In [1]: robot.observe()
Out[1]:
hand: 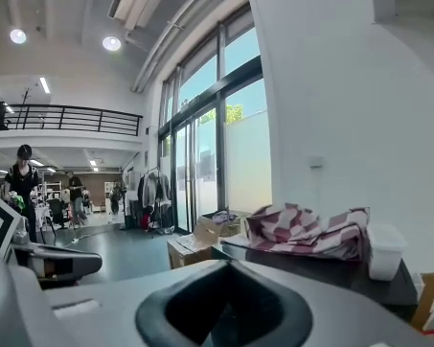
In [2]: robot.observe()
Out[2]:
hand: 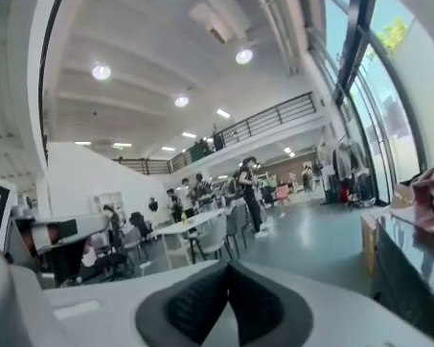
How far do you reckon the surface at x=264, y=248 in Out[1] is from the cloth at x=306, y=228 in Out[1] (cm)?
16.4 centimetres
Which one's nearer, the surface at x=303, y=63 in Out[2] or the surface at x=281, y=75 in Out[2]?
The surface at x=303, y=63 in Out[2]
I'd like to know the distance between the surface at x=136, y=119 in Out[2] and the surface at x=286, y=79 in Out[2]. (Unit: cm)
562.7 centimetres
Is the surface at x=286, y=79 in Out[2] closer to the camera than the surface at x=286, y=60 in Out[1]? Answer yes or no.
No
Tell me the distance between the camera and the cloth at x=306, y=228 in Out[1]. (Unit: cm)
42.4 centimetres
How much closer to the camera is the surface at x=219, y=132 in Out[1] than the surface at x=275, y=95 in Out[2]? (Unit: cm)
233.8 centimetres
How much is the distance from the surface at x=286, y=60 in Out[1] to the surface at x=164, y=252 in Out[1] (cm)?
290.8 centimetres
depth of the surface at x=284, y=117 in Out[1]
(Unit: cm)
109.3 centimetres
